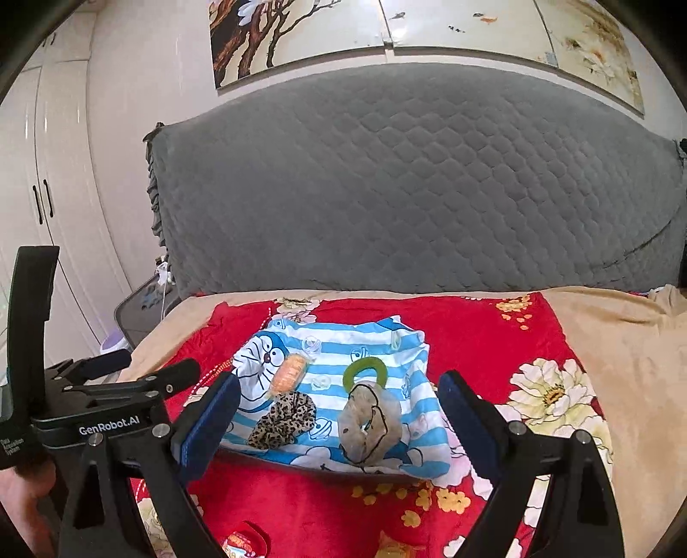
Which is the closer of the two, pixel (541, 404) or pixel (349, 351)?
pixel (541, 404)

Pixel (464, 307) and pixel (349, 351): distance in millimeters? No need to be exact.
255 mm

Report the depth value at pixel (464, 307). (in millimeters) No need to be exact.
499 mm

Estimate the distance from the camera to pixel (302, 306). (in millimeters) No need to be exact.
619 mm

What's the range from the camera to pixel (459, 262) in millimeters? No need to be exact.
603 mm

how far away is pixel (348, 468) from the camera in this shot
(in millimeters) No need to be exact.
261 mm

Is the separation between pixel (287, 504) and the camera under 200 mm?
no

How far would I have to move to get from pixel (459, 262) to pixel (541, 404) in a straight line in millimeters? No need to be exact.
410 mm

